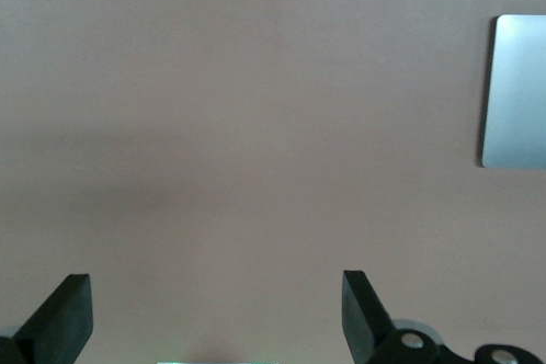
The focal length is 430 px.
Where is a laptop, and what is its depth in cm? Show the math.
Pixel: (538, 125)
Edges: (537, 15), (537, 168)
Apparent span = 168 - 15 = 153 px
Physical span: about 21.1 cm
Distance from the camera = focal length * physical span / apparent span = 430 * 21.1 / 153 = 59.3 cm
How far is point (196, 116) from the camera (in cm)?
59.7
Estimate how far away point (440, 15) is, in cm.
56.6
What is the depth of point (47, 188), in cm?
62.1
